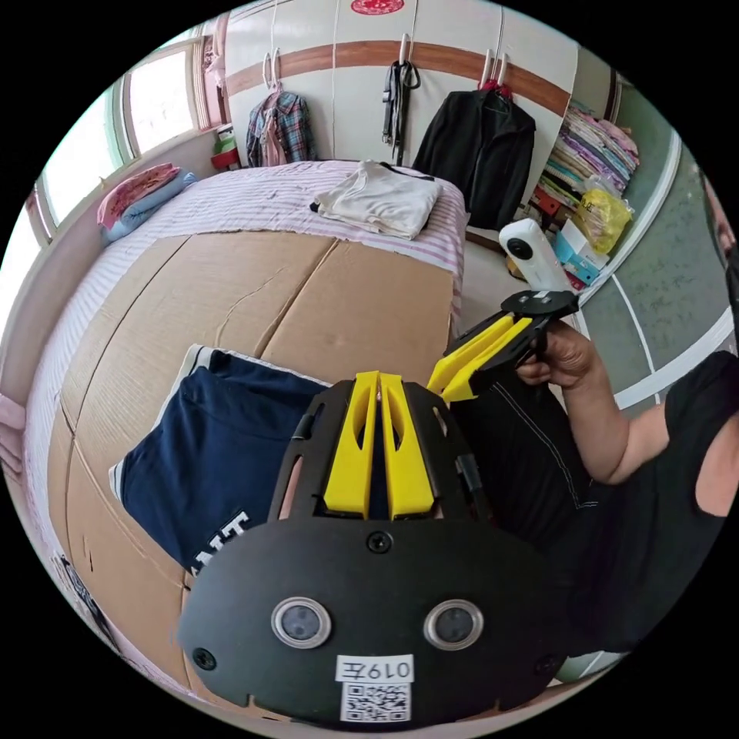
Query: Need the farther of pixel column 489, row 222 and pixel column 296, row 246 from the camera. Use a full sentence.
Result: When pixel column 489, row 222 and pixel column 296, row 246 are compared by camera distance, the farther is pixel column 489, row 222.
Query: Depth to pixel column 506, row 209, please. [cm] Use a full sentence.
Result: Relative to the camera, pixel column 506, row 209 sits at a depth of 116.2 cm.
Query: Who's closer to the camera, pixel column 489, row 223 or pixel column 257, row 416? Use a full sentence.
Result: Depth-wise, of pixel column 489, row 223 and pixel column 257, row 416, the nearer is pixel column 257, row 416.
